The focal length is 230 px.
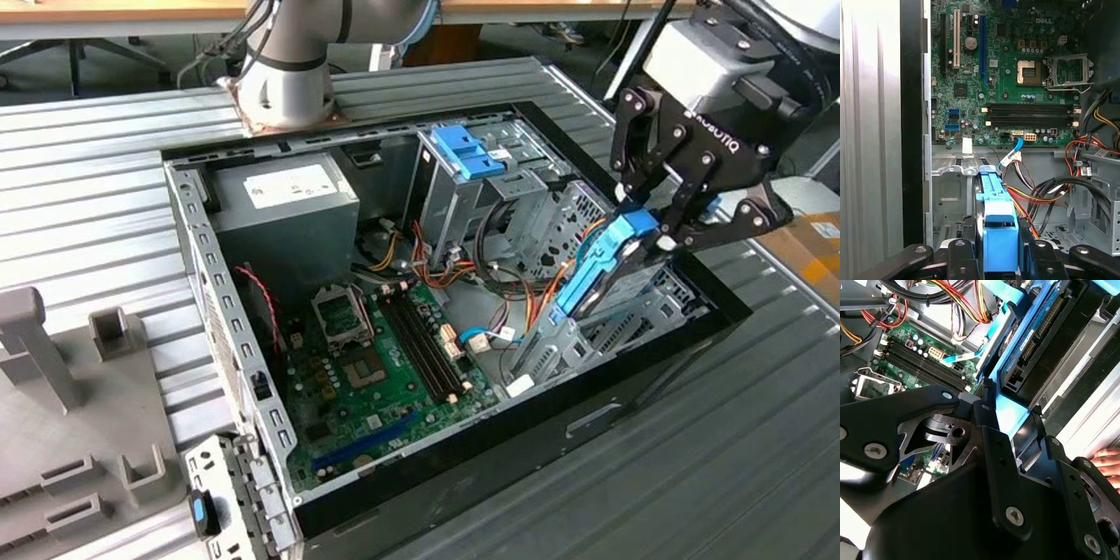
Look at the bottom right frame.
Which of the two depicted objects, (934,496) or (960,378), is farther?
(960,378)

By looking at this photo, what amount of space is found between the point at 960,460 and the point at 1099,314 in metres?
0.180

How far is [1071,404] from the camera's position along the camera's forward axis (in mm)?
215

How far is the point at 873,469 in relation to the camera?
6.3cm

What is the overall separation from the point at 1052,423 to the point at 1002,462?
0.158 metres

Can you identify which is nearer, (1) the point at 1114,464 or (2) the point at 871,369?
(2) the point at 871,369

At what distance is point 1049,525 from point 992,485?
0.078 ft

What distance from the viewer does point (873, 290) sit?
280mm

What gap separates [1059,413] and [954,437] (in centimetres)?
14.1

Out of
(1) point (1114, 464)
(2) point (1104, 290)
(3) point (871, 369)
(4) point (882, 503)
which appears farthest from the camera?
(1) point (1114, 464)

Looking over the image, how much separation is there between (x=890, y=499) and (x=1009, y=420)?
104 millimetres

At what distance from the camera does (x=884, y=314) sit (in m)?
0.329

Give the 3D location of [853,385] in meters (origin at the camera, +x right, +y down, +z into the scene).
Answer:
(-0.200, -0.055, 0.377)

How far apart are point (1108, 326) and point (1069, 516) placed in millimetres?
178

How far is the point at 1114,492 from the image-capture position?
10.2 centimetres

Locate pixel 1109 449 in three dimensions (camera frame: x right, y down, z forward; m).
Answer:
(0.244, 0.057, 0.420)

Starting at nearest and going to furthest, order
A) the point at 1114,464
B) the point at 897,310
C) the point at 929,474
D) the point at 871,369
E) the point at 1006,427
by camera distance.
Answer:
the point at 1006,427 < the point at 897,310 < the point at 871,369 < the point at 1114,464 < the point at 929,474

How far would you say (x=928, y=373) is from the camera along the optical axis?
375mm

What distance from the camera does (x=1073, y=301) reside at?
128mm

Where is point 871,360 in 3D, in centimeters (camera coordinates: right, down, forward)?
(-17.6, -9.7, 38.2)

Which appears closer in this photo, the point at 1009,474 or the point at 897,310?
the point at 1009,474

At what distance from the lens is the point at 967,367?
1.209ft

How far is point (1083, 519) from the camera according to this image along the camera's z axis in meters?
0.073
